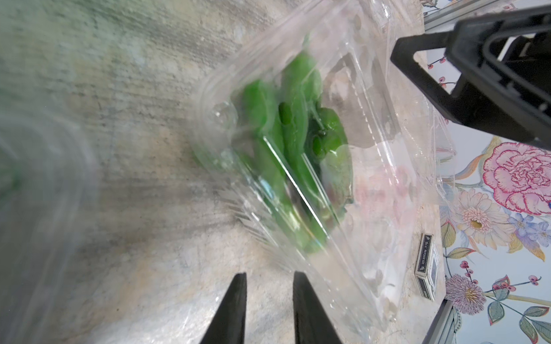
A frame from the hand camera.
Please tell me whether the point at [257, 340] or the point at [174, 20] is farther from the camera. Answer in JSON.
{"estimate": "point at [257, 340]"}

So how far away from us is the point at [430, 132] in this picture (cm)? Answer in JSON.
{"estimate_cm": 55.5}

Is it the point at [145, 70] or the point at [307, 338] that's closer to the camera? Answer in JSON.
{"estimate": "point at [307, 338]"}

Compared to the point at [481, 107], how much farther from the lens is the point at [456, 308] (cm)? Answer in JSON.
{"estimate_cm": 46.8}

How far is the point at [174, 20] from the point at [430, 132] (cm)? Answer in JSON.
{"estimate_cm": 62.0}

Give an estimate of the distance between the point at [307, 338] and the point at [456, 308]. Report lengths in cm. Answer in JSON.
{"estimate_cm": 79.5}

